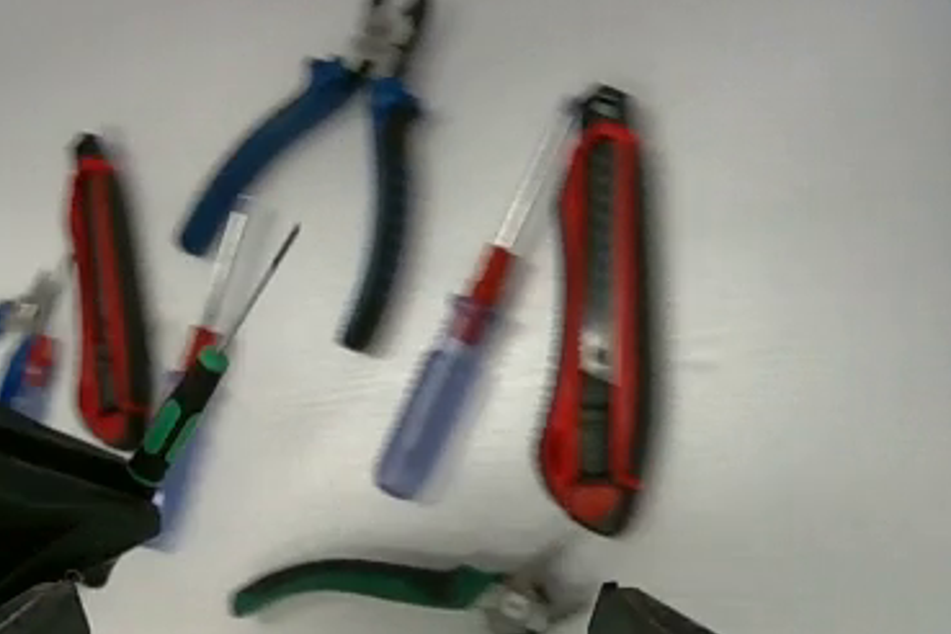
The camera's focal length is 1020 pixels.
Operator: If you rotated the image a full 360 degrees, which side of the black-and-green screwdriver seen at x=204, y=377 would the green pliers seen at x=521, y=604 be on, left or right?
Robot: right
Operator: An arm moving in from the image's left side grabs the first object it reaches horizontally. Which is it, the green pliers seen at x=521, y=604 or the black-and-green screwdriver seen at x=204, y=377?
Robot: the black-and-green screwdriver
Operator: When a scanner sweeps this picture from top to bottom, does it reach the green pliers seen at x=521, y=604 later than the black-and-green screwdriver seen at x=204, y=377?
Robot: yes
